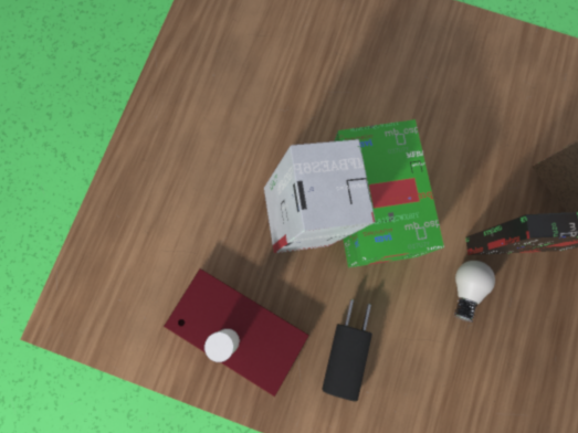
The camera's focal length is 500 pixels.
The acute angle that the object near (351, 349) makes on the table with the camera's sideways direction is 75°.
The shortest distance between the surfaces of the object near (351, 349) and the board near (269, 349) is 1.7cm.
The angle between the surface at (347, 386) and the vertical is 87°.
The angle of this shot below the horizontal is 80°.
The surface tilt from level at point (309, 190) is 10°.
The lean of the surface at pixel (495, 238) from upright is 0°.
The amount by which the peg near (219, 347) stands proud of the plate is 5.4cm.
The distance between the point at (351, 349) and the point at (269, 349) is 5.7cm.
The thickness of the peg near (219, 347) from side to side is 1.6cm.
